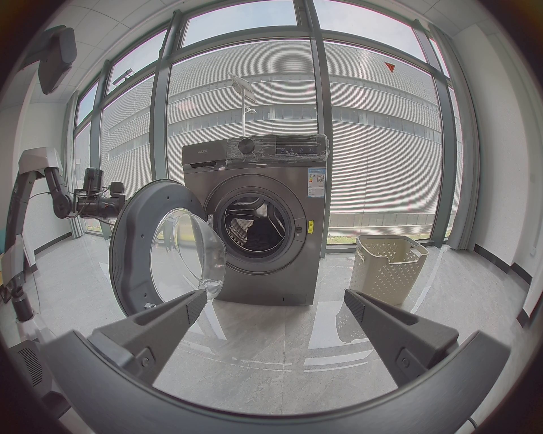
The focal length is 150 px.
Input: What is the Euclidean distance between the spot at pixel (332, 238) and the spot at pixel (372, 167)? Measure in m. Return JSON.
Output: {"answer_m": 0.696}
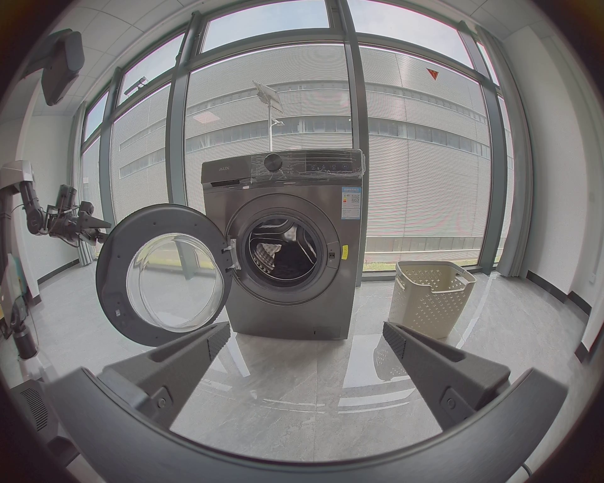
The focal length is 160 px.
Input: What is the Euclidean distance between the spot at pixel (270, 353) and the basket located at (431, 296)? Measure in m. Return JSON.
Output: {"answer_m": 0.758}
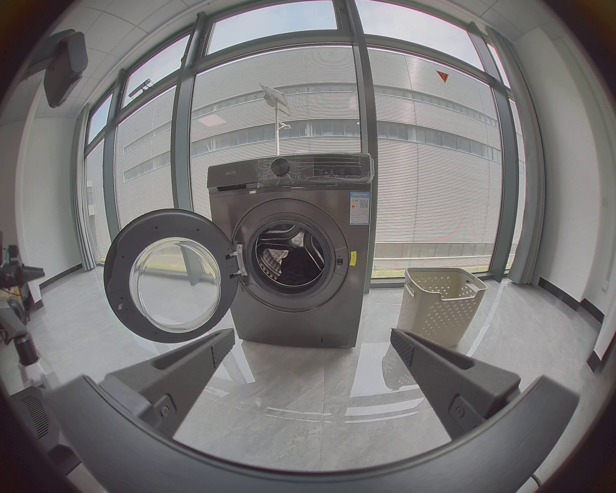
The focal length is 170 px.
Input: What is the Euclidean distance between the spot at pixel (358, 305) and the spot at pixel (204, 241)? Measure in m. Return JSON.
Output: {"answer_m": 0.612}
